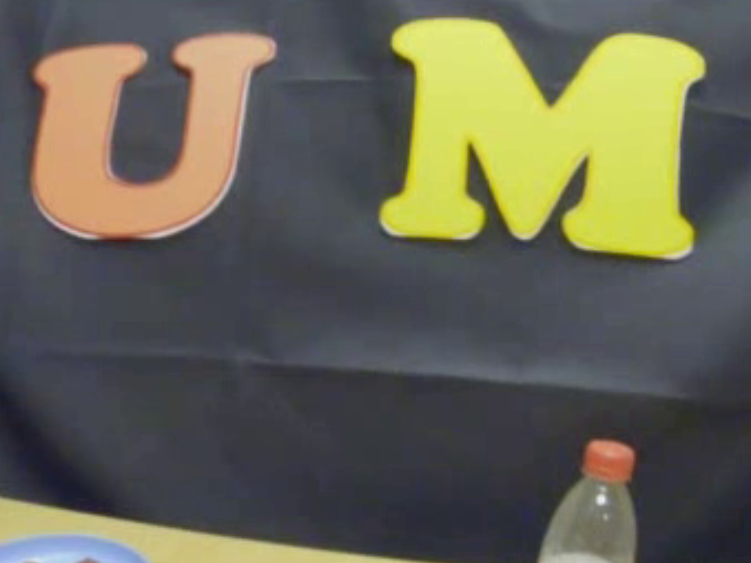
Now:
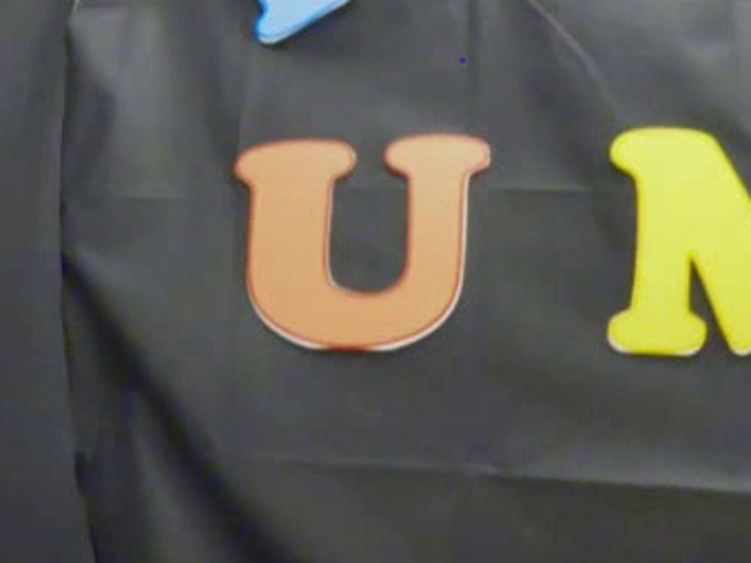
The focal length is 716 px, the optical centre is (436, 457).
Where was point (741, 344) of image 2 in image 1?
[522, 229]
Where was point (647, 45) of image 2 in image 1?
out of view
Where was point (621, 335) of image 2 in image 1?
[394, 219]
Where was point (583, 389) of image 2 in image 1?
[357, 276]
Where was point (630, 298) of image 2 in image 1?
[404, 181]
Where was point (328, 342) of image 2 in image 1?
[102, 232]
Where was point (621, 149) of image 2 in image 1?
[403, 38]
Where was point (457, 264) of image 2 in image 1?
[231, 152]
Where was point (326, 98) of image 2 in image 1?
[130, 7]
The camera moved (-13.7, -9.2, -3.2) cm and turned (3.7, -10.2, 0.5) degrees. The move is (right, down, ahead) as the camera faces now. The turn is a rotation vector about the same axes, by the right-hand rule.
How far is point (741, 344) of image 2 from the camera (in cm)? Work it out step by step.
In image 1: (522, 229)
Lens distortion: too large to triangulate
Depth ≈ 78.7 cm
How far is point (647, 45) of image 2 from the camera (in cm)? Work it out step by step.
In image 1: out of view, so can't triangulate
Depth ≈ 71.4 cm
